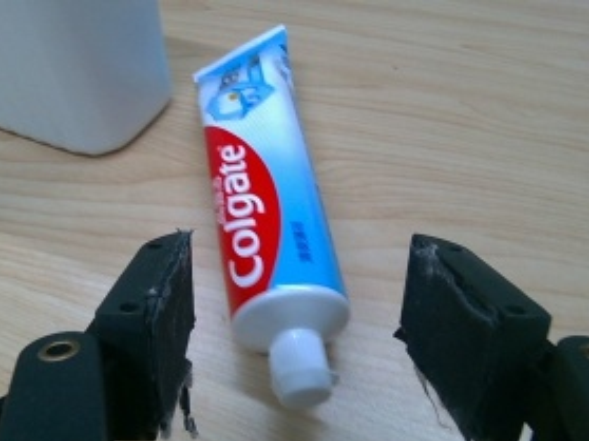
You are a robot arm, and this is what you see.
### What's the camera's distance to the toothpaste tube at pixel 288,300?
131 millimetres.

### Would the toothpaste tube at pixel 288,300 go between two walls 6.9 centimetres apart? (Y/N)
Y.

